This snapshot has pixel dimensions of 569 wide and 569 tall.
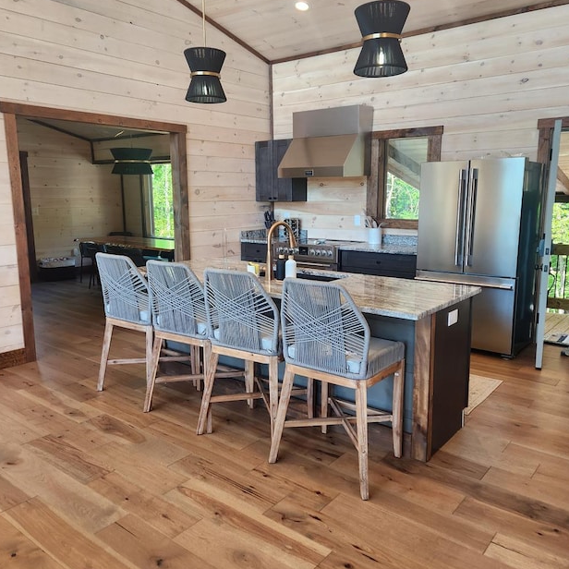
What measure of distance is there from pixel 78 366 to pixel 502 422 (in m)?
3.33

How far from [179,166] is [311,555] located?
4325 millimetres

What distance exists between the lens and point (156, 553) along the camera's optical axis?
2097 mm

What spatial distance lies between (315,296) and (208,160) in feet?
12.5

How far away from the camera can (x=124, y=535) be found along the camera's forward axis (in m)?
2.21

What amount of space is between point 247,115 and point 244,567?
521 cm

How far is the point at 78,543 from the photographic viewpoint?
2.17 meters

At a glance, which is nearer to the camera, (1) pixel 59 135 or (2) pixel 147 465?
(2) pixel 147 465

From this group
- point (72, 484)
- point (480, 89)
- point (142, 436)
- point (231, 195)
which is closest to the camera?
point (72, 484)

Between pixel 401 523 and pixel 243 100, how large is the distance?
5106 mm

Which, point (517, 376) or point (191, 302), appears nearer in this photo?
point (191, 302)

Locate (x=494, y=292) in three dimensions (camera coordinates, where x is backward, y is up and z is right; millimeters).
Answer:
(-4396, -67, 1789)

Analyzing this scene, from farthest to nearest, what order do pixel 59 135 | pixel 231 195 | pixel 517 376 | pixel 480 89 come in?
pixel 59 135 > pixel 231 195 > pixel 480 89 > pixel 517 376

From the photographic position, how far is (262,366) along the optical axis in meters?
3.68

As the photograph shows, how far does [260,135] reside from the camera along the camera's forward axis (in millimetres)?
6373

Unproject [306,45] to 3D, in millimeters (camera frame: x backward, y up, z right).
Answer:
(-5817, 2696, 245)

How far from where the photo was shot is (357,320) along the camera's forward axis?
7.71 ft

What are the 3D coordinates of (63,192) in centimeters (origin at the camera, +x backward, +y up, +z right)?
(-917, 163, -393)

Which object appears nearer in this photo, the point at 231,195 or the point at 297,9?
the point at 297,9

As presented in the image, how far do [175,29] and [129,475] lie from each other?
444cm

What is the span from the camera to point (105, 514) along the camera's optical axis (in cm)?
234

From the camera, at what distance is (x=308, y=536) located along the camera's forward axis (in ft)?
7.17

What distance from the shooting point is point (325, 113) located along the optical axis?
5.78m
